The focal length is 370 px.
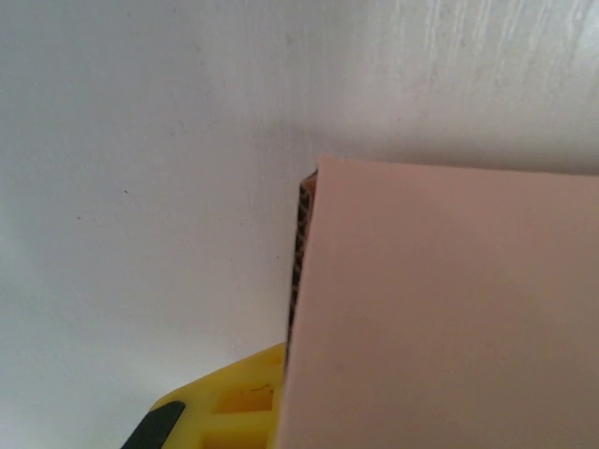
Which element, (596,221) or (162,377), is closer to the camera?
(596,221)

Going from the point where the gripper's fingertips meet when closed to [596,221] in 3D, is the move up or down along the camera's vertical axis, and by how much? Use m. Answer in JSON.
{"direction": "up", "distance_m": 0.035}

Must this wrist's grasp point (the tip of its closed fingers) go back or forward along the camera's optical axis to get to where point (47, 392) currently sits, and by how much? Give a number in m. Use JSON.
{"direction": "forward", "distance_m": 0.080}

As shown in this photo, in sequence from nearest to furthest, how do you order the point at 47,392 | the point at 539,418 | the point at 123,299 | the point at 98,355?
the point at 539,418
the point at 123,299
the point at 98,355
the point at 47,392

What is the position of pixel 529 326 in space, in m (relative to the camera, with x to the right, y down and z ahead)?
(0.036, 0.016, 0.057)

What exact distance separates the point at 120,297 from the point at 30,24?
0.259 feet

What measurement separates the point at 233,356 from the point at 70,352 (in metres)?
0.07

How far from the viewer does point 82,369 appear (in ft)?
0.50

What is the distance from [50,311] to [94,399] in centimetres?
6.4

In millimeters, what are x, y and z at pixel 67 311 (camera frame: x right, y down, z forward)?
(-81, 31, 128)

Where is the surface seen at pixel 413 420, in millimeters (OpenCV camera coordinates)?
(16, 27, 51)

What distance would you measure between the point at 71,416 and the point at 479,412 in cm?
21.1

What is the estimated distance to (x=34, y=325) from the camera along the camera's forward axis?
0.14m

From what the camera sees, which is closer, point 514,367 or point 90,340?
point 514,367

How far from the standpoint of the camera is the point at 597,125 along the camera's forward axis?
2.72 inches

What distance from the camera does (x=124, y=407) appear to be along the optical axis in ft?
0.55

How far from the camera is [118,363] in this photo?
144 mm

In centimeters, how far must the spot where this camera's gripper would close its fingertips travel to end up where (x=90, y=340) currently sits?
9.1

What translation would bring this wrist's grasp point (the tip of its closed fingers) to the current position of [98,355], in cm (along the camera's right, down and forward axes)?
(-8.0, 1.7, 5.0)

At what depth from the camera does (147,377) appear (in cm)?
14.7

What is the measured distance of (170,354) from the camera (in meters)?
0.13

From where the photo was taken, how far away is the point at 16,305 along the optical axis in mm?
130

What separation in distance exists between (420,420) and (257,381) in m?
0.03

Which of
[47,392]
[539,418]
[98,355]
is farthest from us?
[47,392]

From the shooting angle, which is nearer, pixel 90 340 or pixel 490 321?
pixel 490 321

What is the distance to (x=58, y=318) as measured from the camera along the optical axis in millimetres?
131
